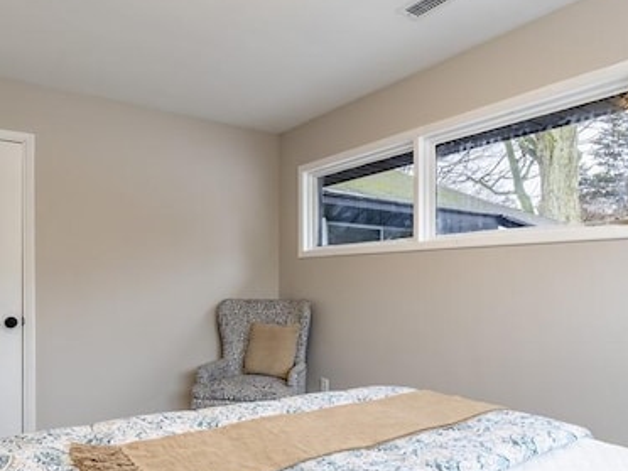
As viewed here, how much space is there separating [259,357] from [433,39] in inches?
91.9

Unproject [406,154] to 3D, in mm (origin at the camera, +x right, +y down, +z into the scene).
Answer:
(589, -510, 3283)

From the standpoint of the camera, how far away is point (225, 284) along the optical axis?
3.84 metres

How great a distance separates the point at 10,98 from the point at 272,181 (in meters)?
1.94

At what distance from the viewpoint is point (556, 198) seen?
250 centimetres

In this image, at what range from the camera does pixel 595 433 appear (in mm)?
2142

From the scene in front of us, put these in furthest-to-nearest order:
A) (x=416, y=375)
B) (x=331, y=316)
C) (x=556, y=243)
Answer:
(x=331, y=316) > (x=416, y=375) > (x=556, y=243)

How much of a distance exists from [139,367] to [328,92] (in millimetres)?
2285

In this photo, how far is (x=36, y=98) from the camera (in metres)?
3.13

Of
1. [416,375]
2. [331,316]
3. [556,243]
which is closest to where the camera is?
[556,243]

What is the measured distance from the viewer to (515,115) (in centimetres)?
264

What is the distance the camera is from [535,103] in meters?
2.51

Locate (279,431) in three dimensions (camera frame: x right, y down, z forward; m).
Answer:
(-0.10, 0.58, 1.41)

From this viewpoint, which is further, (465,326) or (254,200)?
(254,200)

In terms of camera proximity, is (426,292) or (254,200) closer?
(426,292)

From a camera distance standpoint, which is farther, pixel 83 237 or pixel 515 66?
pixel 83 237

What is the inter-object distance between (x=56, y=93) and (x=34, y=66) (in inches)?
12.7

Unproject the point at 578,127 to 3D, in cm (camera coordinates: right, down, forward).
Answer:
(125, -50, 245)

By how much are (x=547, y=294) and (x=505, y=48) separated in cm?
126

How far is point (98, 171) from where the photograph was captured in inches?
131

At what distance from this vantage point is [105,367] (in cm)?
321

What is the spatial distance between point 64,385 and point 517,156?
3.03 m

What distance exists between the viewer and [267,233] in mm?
4129
